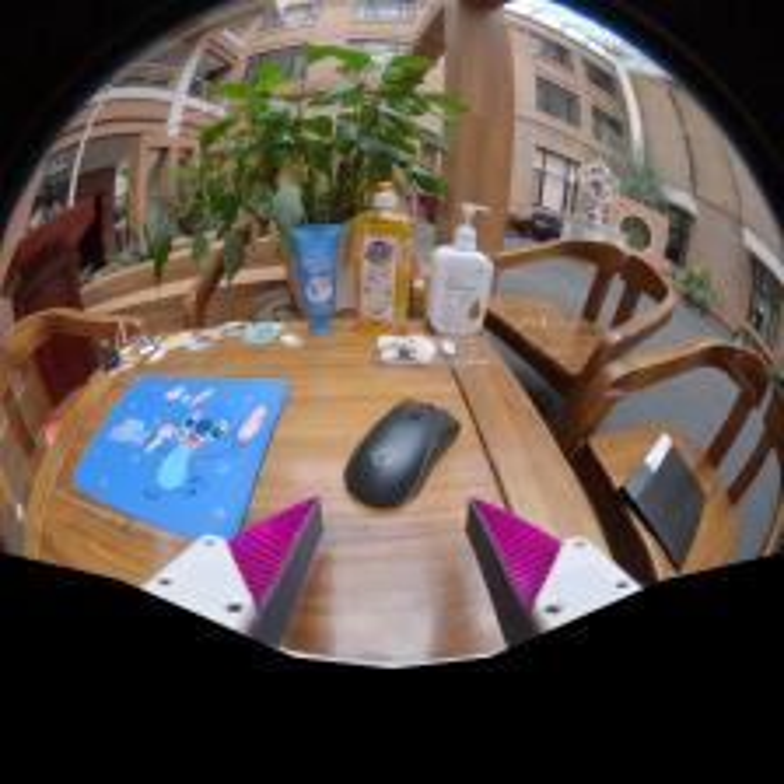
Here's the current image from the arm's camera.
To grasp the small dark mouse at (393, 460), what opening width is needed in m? 0.056 m
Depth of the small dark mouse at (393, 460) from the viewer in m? 0.229 m
